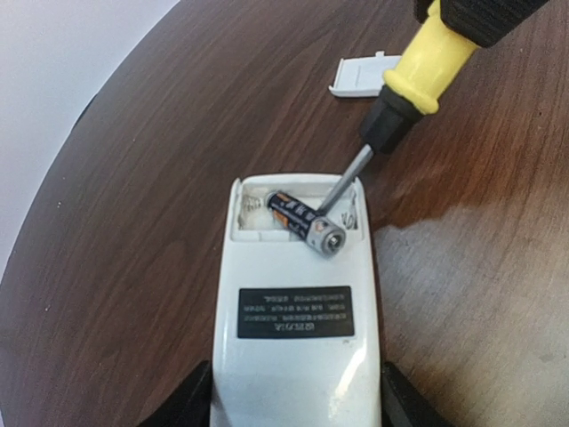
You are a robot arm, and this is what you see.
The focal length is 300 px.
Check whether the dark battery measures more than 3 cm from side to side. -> No
